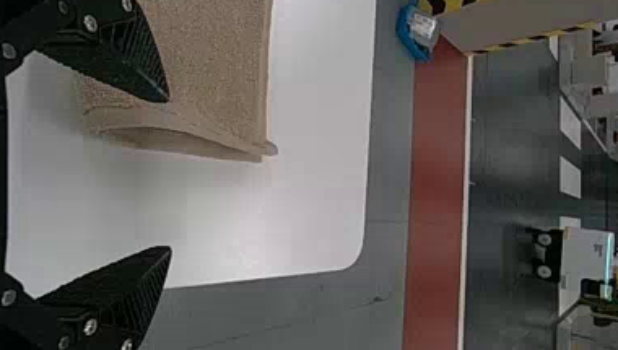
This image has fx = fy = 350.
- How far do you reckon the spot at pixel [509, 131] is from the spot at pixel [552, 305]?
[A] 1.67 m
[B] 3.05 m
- [B]
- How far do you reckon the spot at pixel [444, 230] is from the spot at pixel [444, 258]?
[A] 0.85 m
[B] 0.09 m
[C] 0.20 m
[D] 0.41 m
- [C]
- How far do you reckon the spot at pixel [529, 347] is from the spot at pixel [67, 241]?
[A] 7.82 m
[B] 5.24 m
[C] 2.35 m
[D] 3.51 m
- [B]
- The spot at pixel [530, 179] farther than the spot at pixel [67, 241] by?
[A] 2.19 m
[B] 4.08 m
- [B]
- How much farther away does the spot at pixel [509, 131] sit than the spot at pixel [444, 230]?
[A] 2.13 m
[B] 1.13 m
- [B]
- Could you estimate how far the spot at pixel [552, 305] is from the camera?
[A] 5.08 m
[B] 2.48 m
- [A]
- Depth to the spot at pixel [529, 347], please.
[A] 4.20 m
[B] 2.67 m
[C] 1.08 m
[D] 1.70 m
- [A]
